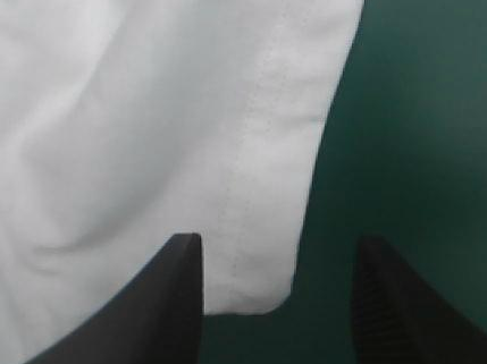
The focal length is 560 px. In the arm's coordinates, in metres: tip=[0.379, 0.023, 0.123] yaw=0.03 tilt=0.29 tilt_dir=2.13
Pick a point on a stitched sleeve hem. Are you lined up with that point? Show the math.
Stitched sleeve hem: pixel (273, 85)
Going straight down, the gripper lands at: (295, 225)
Error right in the image ≈ -0.008 m
Error up in the image ≈ 0.039 m
Image right, in the arm's axes = (cos(yaw), sin(yaw)) = (cos(0.03), sin(0.03)) = (1.000, 0.030)
Image up, in the arm's axes = (-sin(yaw), cos(yaw)) = (-0.030, 1.000)
Move = error right × image right + error up × image up = -0.008 × (1.000, 0.030) + 0.039 × (-0.030, 1.000) = (-0.009, 0.039) m
New position = tip + move = (0.379, 0.023) + (-0.009, 0.039) = (0.370, 0.062) m
Distance to move = √((-0.009)² + 0.039²) = 0.040 m
Lined up (within 0.02 m)? 0.040 ≥ 0.02, so no
